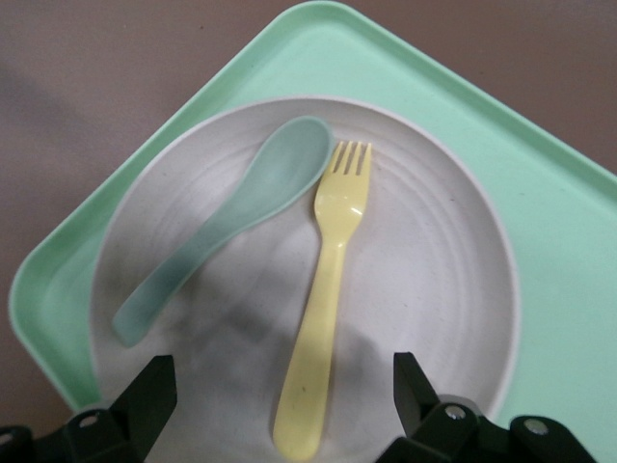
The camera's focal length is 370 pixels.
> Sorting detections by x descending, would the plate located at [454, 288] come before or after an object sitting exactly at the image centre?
before
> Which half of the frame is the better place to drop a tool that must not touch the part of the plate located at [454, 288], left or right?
left
